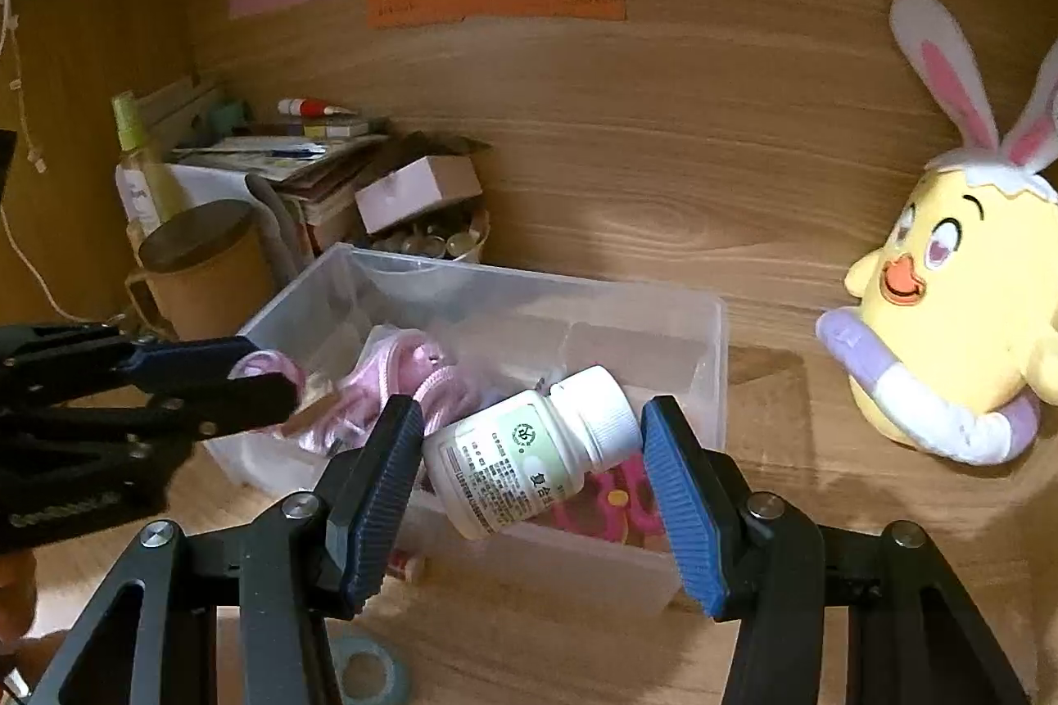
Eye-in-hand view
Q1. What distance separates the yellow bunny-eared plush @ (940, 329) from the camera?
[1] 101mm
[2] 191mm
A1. 2

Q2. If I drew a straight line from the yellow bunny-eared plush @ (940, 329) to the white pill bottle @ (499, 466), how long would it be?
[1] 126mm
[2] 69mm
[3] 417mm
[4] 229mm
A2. 4

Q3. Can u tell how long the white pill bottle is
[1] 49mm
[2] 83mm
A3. 1

